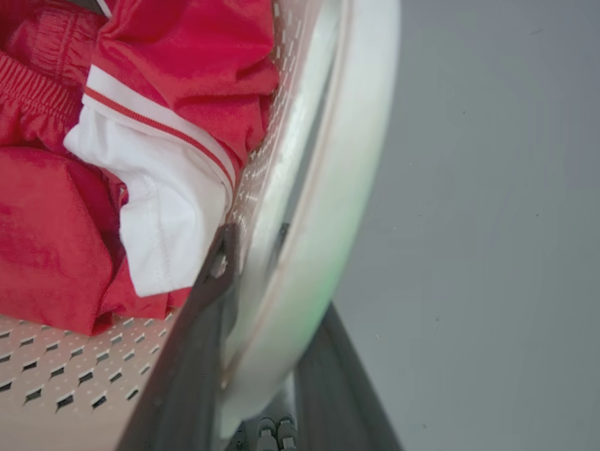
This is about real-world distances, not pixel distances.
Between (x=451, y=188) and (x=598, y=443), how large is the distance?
35.9cm

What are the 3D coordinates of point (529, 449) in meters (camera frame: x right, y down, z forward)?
(0.275, 0.270, 0.446)

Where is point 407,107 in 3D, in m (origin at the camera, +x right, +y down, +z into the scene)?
(0.135, -0.151, 0.455)

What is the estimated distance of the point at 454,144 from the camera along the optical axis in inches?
18.27

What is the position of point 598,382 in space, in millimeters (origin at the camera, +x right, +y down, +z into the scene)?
(372, 195, 469)

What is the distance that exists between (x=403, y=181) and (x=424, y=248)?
0.083 meters

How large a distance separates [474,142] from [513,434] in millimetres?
360

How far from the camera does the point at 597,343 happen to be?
481 millimetres

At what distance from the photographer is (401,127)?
1.488 feet

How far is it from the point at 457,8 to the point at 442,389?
1.573 ft

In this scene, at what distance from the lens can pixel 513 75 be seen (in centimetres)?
47.6

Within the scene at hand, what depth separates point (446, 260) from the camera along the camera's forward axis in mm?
428

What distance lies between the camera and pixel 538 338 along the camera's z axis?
0.463 metres

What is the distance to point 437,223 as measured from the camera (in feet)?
1.413

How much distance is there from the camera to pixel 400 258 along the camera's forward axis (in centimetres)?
41.3

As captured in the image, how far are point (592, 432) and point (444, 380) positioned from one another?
20.4 centimetres

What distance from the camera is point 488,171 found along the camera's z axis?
1.543 ft

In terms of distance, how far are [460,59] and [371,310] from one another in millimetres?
341
